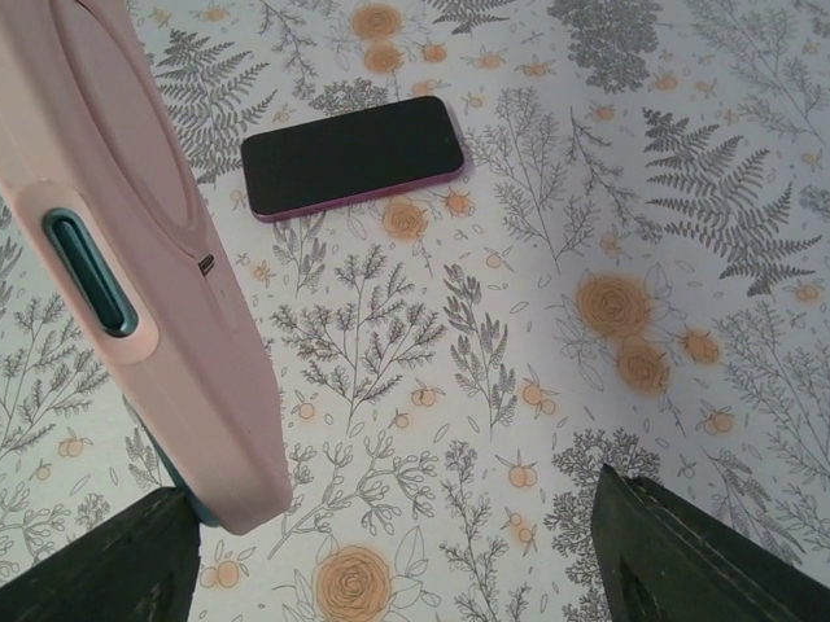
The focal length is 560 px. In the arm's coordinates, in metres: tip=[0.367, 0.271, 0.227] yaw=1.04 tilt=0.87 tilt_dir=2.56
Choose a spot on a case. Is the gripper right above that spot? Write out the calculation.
Case: at (125, 220)
Spot straight below the gripper: (391, 550)
Gap right in the image ≈ -0.044 m
Gap up in the image ≈ 0.039 m
Image right, in the arm's axes = (cos(yaw), sin(yaw)) = (cos(1.04), sin(1.04)) = (0.506, 0.862)
Image up, in the arm's axes = (-sin(yaw), cos(yaw)) = (-0.862, 0.506)
Move = gap right × image right + gap up × image up = -0.044 × (0.506, 0.862) + 0.039 × (-0.862, 0.506) = (-0.056, -0.018) m
Target = tip + move = (0.367, 0.271) + (-0.056, -0.018) = (0.311, 0.253) m
Distance to move = √((-0.056)² + (-0.018)²) = 0.059 m
Lined up (within 0.02 m)? 0.059 ≥ 0.02, so no
